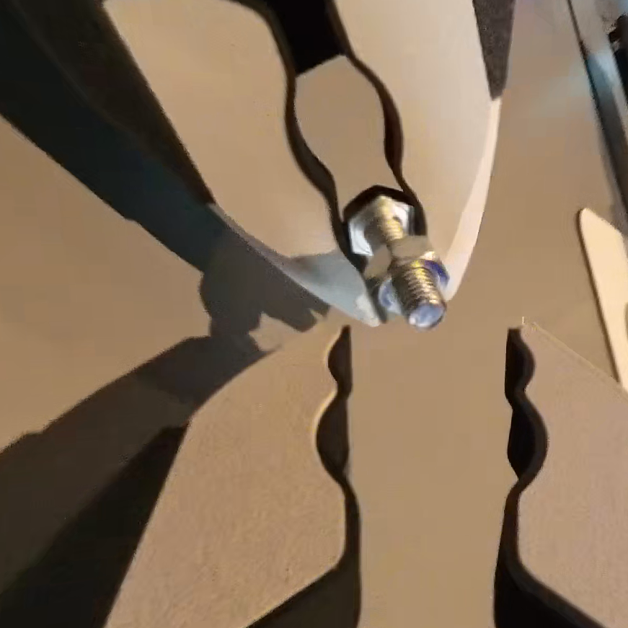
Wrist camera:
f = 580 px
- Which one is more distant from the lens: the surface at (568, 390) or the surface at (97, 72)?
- the surface at (97, 72)
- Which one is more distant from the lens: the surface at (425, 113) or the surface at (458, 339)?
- the surface at (458, 339)
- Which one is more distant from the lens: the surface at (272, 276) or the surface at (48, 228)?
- the surface at (272, 276)
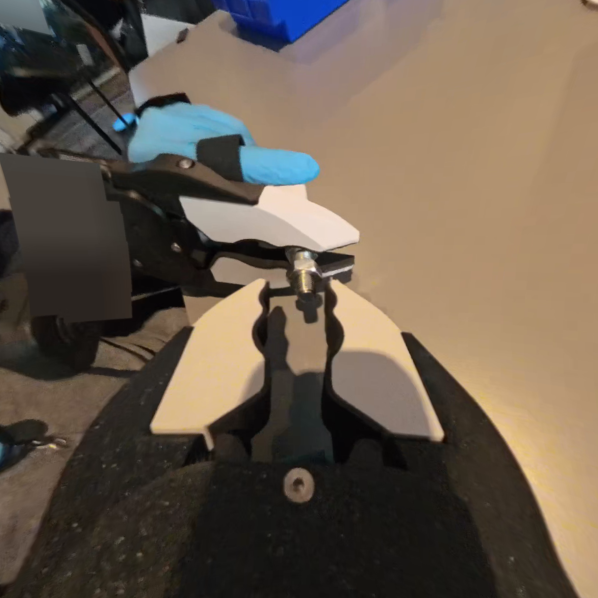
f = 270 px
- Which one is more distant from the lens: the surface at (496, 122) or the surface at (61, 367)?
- the surface at (496, 122)
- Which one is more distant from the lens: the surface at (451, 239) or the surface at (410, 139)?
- the surface at (410, 139)
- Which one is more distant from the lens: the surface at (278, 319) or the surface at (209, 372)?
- the surface at (278, 319)
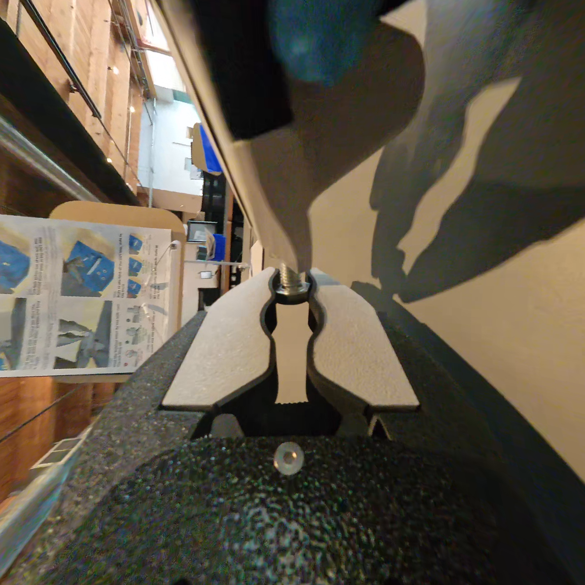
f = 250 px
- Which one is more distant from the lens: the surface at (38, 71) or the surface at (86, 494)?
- the surface at (38, 71)
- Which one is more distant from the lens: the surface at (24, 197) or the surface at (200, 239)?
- the surface at (24, 197)
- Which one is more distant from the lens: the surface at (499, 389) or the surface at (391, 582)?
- the surface at (499, 389)
